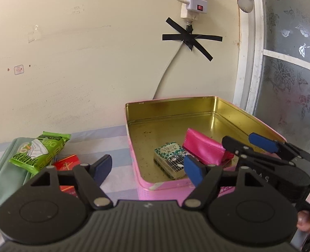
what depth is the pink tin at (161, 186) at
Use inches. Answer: 6.7
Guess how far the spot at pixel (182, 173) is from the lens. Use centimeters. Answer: 25.4
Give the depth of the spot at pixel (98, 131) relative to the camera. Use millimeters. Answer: 421
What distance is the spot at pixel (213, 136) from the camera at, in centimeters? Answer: 39.9
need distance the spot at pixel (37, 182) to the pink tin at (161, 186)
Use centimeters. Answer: 13.4
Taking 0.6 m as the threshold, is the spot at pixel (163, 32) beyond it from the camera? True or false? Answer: false
